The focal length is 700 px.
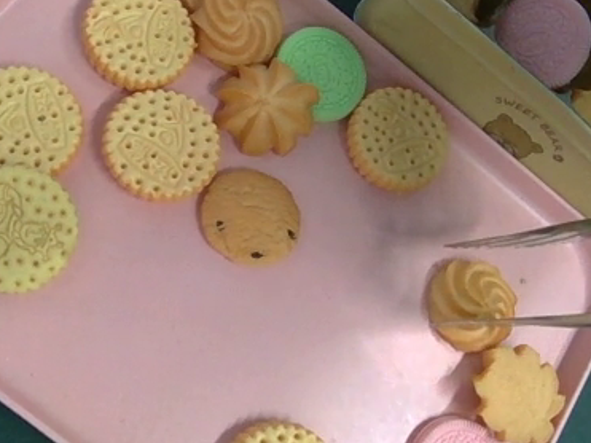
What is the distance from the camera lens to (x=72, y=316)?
10.23 inches

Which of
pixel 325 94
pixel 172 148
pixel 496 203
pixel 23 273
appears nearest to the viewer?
pixel 23 273

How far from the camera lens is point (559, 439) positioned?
32.7 cm

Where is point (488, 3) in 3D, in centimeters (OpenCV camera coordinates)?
(9.0, -10.3, 34.0)

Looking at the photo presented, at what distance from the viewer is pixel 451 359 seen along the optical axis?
31.4cm

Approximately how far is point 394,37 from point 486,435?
0.600 feet

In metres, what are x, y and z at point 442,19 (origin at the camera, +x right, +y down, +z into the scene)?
(0.062, -0.087, 0.309)

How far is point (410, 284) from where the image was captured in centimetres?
31.5

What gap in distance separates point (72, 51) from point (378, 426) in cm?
20.3

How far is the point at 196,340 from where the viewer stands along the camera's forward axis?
0.275 meters

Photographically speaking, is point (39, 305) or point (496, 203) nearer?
point (39, 305)

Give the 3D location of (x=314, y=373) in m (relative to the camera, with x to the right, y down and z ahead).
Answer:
(0.007, 0.063, 0.290)

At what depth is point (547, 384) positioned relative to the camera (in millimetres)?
313

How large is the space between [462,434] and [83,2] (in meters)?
0.245

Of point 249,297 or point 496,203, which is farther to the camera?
point 496,203

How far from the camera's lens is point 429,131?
1.068 feet

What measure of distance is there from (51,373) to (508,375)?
19.1 cm

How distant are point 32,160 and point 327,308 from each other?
135 mm

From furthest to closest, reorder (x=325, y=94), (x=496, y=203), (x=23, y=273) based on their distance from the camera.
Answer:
(x=496, y=203) > (x=325, y=94) > (x=23, y=273)

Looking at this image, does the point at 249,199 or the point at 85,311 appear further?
the point at 249,199

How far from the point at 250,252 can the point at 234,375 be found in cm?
5.0

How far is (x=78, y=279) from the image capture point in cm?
26.4

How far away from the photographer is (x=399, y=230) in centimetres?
32.0
